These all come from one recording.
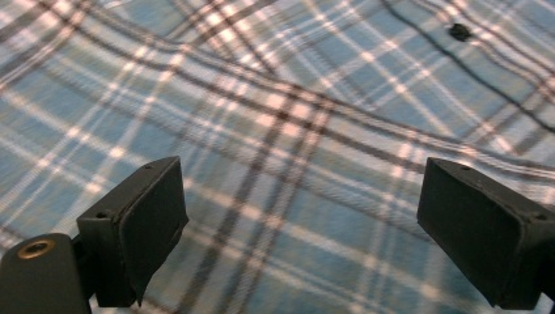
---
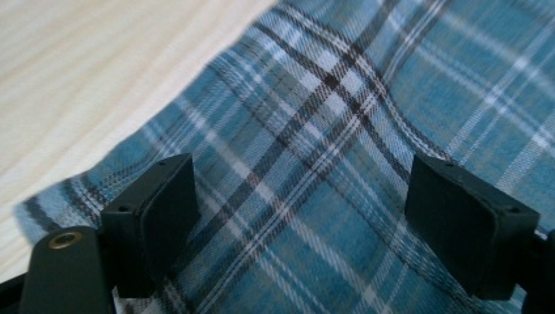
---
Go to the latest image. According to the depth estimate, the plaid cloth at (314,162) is 11.5 centimeters from the camera.
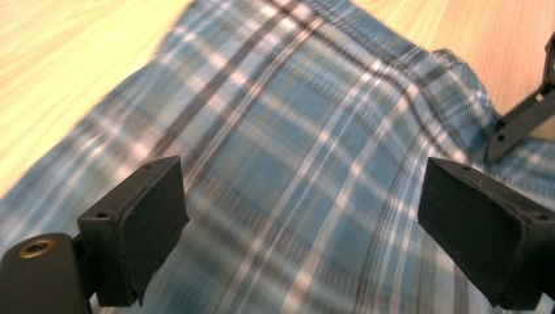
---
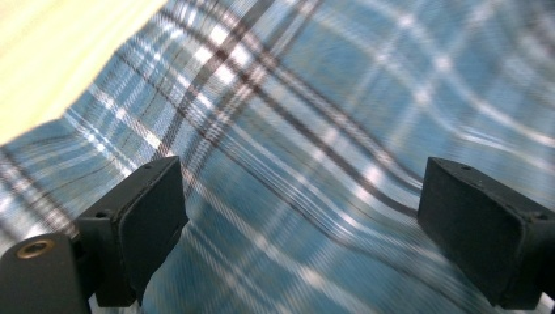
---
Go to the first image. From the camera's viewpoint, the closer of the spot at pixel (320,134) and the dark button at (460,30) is the spot at pixel (320,134).
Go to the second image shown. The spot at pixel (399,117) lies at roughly 12.5 centimeters from the camera.
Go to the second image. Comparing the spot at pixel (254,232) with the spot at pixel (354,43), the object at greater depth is the spot at pixel (354,43).
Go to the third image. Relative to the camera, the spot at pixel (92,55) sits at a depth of 19.0 centimeters.
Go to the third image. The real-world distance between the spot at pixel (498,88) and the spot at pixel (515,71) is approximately 2.4 centimeters.
